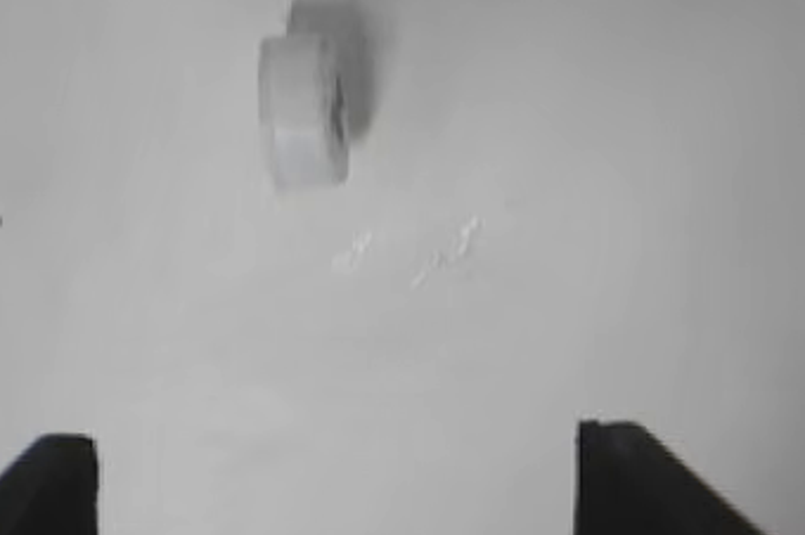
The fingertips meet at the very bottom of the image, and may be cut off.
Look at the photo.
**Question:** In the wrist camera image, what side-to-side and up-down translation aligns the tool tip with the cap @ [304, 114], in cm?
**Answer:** 0.4 cm left and 1.3 cm up

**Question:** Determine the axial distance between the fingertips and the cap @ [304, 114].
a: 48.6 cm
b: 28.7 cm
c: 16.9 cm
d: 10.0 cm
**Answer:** d

